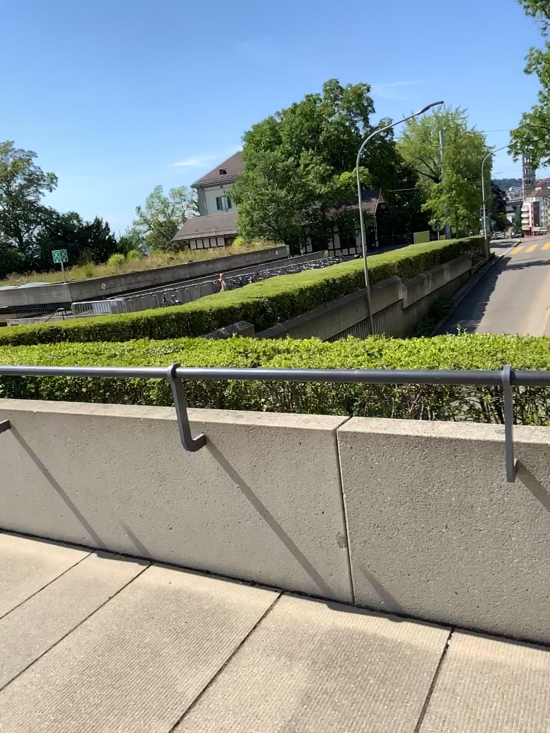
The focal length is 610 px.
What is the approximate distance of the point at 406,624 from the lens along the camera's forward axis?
2.41 metres

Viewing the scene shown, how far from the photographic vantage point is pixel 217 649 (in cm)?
236

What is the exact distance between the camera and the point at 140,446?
2.94 meters

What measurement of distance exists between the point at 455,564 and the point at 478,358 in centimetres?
113

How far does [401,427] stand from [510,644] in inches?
34.6

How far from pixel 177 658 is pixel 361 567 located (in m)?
0.81

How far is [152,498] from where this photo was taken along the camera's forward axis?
9.84 ft

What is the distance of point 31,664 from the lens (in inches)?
94.0

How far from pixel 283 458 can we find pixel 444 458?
0.67 m

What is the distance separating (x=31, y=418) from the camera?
132 inches

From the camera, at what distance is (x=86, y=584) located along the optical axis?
9.57 feet

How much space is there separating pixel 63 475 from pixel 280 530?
4.30ft

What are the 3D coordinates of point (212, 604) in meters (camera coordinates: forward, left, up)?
(2.66, 0.27, -1.07)

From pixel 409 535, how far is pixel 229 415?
0.90 metres

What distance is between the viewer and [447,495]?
2.27 metres

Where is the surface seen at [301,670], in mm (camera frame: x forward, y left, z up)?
(2211, -98, -1130)

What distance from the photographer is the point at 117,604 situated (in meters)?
2.73

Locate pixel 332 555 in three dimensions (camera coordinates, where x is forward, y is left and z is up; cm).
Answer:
(258, -25, -83)
